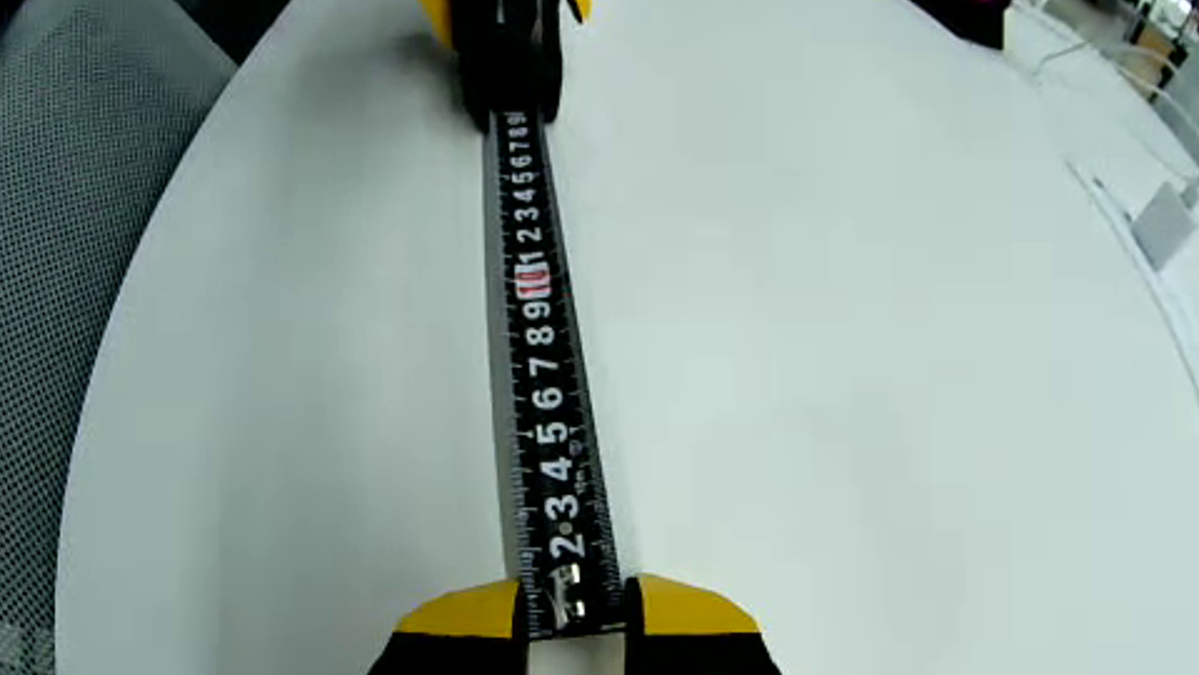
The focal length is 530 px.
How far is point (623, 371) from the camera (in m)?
0.159
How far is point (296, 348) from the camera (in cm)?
16.3
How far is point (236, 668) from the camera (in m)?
0.104
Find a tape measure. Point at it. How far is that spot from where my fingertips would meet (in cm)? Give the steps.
Where the fingertips would meet: pixel (593, 561), depth ≈ 12.5 cm
Tape measure: pixel (568, 571), depth ≈ 11.7 cm
Ahead = object depth - fingertip depth = 11.7 - 12.5 = -0.8 cm
Right of the fingertips ≈ -0.6 cm
Down from the fingertips ≈ -0.2 cm
Total distance = √(ahead² + right² + down²) = √((-0.8)² + (-0.6)² + (-0.2)²) = 1.0 cm
